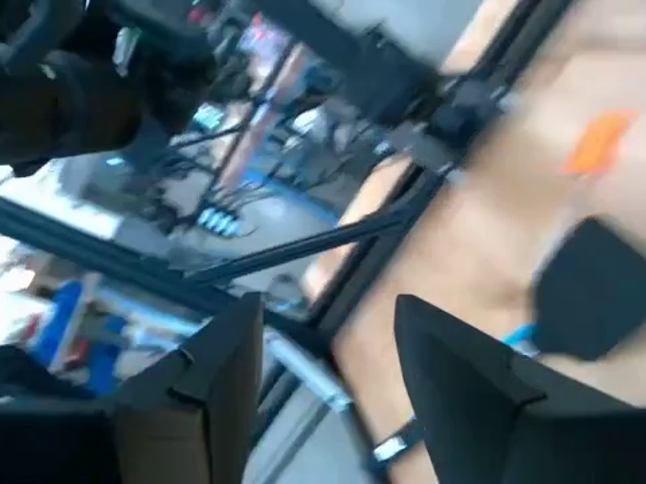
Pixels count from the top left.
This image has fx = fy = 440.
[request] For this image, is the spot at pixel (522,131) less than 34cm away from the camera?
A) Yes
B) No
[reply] B) No
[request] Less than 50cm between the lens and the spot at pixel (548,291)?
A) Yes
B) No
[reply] A) Yes
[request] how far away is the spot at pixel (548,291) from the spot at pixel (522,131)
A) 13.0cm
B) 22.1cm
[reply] B) 22.1cm
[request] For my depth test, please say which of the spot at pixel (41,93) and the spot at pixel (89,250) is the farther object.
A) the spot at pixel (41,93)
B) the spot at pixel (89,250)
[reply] B) the spot at pixel (89,250)
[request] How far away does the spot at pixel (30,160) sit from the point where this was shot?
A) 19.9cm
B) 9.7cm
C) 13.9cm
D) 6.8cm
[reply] A) 19.9cm
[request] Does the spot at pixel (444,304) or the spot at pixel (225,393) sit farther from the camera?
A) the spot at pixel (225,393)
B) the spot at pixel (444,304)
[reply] B) the spot at pixel (444,304)
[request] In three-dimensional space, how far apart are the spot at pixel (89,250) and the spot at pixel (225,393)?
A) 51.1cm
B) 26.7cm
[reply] A) 51.1cm
